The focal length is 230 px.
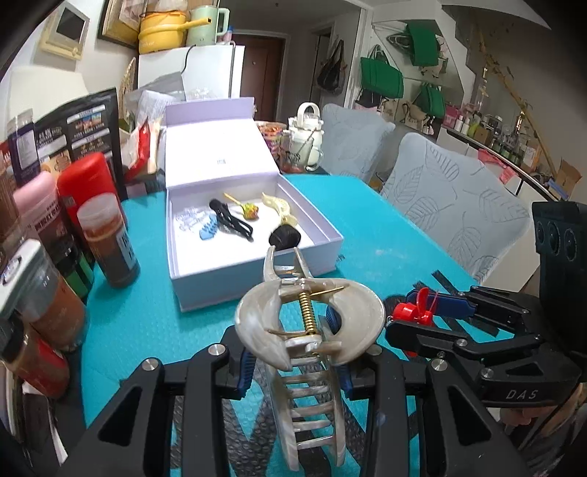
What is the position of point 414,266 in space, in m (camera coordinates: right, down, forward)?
(0.216, 0.033, 0.356)

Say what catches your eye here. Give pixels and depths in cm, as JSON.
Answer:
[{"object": "open lavender cardboard box", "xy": [253, 271], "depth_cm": 25.4}]

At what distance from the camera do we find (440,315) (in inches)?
5.69

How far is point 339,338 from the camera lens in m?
0.07

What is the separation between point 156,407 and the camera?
1.89 inches

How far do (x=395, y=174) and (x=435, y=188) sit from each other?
0.13 m

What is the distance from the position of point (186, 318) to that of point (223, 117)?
0.48 m

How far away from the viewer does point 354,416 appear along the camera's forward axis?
0.17m

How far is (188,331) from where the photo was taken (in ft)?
0.73

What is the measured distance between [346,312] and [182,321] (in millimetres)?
220

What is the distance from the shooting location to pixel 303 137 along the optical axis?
1.891 ft

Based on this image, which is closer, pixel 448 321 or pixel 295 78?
pixel 448 321

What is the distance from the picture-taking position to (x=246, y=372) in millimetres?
73

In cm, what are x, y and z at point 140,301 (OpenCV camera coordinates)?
(-19.5, 6.9, 23.7)

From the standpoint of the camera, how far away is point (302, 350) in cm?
6.9

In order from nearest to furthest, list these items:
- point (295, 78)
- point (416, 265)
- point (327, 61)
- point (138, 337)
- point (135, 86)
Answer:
1. point (138, 337)
2. point (416, 265)
3. point (135, 86)
4. point (327, 61)
5. point (295, 78)

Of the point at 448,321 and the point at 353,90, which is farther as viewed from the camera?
the point at 353,90

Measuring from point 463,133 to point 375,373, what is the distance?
1.85 m
